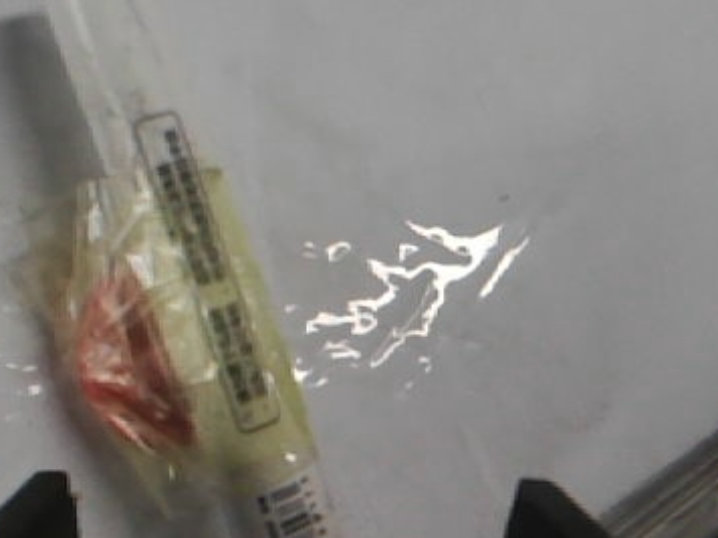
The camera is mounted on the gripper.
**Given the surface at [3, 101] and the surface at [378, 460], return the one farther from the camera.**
the surface at [378, 460]

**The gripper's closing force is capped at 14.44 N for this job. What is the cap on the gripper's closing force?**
14.44 N

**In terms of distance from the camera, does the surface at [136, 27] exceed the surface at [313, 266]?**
no

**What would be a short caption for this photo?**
Clear plastic packaging on a grey surface

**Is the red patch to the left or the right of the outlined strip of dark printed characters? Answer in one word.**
Left

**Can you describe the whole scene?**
A clear plastic package with a yellowish section, a red patch and a printed label lies on the left side of a shiny grey surface. Bright, jagged reflections show near the middle, and dark gripper tips poke in at the bottom edge.

